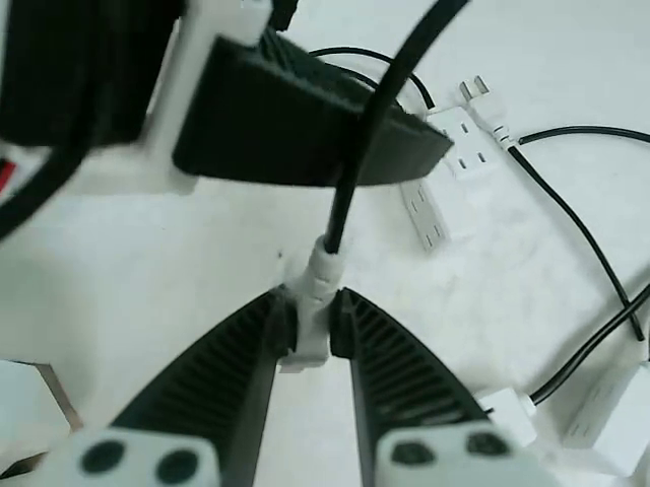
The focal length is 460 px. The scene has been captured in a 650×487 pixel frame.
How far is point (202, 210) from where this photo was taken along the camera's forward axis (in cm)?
28.9

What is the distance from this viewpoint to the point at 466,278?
0.266 m

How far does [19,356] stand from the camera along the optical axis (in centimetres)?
24.7

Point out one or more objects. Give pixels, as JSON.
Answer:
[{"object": "white plug", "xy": [317, 272]}]

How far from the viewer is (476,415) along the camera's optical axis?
84 mm

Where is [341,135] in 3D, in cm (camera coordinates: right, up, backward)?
(0.5, 2.2, -10.0)

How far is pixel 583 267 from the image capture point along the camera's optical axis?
264 millimetres

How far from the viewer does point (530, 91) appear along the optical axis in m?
0.314

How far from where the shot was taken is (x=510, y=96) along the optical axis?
0.315 m

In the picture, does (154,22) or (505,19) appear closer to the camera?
(154,22)

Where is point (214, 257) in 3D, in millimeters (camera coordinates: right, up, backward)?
(-62, -12, -274)

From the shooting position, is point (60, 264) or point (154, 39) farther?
point (60, 264)

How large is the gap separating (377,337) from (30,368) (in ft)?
0.682

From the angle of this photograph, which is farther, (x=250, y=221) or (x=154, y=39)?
(x=250, y=221)

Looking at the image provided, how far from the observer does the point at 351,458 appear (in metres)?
0.227

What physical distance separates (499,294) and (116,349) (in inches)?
8.43

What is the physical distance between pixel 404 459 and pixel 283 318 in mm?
52

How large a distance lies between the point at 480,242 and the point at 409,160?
172mm
